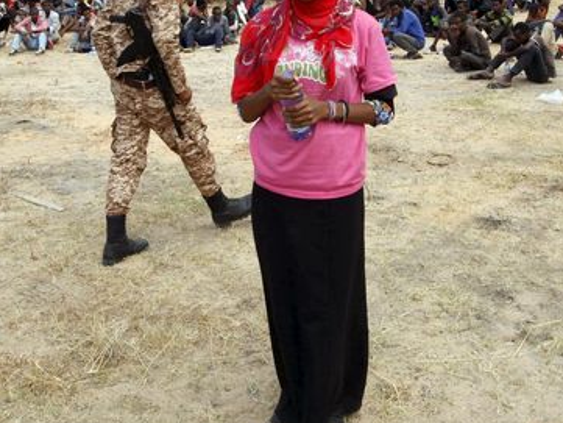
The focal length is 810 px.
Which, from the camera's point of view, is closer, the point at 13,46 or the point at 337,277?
the point at 337,277

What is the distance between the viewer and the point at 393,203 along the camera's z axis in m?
5.13

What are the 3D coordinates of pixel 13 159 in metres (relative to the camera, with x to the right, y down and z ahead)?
(-2.07, -0.40, 6.62)

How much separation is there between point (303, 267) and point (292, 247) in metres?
0.07

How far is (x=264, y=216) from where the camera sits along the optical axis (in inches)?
97.5

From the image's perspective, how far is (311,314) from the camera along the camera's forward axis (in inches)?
96.7

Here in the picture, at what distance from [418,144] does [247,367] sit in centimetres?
374

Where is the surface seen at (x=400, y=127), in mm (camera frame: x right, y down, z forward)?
(1073, -763, 7266)

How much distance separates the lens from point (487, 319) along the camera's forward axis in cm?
354

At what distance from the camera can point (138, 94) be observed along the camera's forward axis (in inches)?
165

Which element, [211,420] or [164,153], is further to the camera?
[164,153]

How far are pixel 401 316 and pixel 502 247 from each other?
39.6 inches

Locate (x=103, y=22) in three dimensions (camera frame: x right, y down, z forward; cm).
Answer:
(-87, -94, 415)

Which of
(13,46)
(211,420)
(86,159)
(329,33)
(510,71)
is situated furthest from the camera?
(13,46)

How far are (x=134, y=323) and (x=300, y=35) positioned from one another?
1.86 meters

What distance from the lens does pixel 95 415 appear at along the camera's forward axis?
3035 mm

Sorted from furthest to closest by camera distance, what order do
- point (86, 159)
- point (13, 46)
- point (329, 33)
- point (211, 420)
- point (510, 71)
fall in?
point (13, 46), point (510, 71), point (86, 159), point (211, 420), point (329, 33)

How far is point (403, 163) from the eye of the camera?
6.06 metres

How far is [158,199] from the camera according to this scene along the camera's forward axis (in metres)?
5.45

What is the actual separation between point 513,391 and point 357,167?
1.18 meters

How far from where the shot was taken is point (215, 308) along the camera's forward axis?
381 cm

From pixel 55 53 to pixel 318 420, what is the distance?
12255mm

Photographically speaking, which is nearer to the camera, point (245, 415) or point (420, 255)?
point (245, 415)
